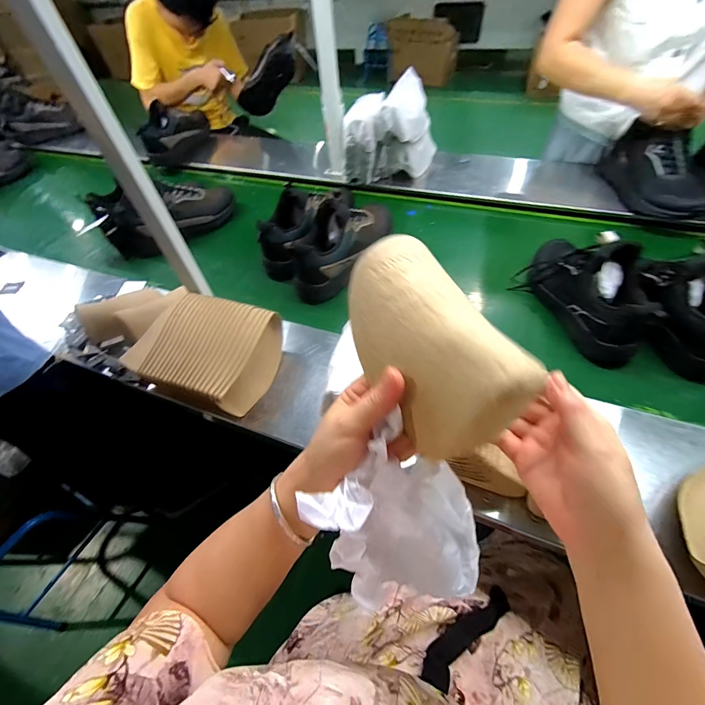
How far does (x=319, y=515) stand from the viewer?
0.769ft

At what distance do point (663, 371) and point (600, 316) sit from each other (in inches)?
6.06

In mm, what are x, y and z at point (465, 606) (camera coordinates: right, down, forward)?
(159, 359, 472)

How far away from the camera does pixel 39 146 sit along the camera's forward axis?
1301 millimetres

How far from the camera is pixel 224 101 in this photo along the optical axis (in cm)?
145.9

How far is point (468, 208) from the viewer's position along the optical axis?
3.150 feet

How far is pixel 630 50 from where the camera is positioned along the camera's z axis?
0.751 m

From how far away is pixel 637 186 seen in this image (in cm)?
79.6

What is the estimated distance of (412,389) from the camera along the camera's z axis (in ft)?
0.760

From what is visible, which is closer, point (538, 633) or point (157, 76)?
point (538, 633)

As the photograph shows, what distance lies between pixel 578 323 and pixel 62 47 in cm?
81.6

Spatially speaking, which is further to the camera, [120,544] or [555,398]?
[120,544]

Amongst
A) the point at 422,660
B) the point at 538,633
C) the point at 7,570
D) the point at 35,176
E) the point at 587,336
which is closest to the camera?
the point at 422,660

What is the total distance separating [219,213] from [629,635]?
1086 mm

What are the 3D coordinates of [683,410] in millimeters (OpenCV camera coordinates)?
(543, 95, 550)

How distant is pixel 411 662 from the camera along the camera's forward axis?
0.402 meters

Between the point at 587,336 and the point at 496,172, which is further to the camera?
the point at 496,172

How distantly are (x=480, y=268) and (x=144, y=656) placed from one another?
0.835 metres

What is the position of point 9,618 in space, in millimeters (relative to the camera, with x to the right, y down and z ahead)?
(-981, 762, 958)

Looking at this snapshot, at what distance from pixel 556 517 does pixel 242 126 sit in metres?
1.841

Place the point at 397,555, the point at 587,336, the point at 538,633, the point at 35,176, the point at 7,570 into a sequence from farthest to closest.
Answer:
the point at 35,176
the point at 7,570
the point at 587,336
the point at 538,633
the point at 397,555

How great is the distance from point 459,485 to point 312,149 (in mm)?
1705

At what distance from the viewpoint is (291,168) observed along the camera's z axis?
1.614 metres
